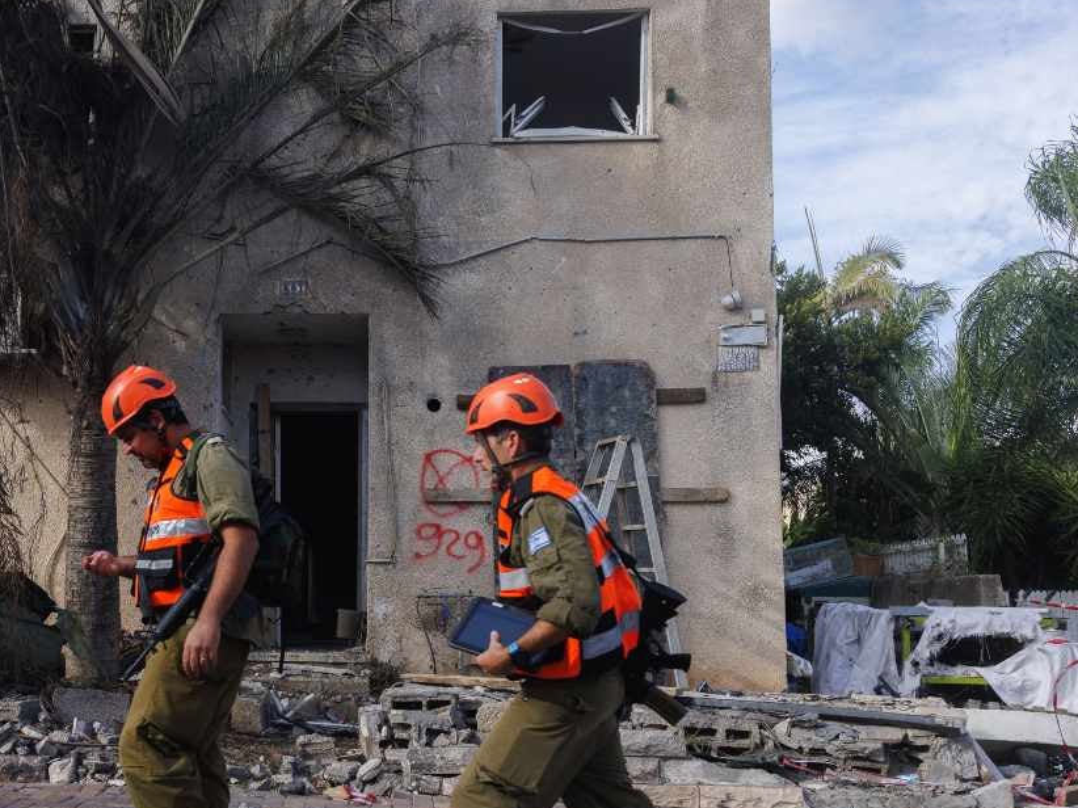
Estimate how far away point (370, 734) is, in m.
8.305
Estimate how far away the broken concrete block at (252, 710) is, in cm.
900.8
